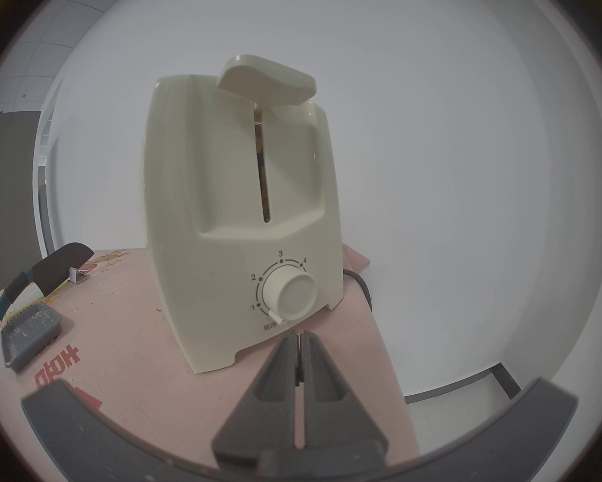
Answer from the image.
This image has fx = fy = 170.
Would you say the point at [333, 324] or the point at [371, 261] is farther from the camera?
The point at [371, 261].
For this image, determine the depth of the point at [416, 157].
292 millimeters.
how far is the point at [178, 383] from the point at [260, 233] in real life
100 millimeters.
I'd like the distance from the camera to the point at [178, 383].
68 millimeters.
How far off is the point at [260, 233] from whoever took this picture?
89 millimeters.
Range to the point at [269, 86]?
63 millimeters.
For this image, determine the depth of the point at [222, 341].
81 millimeters.
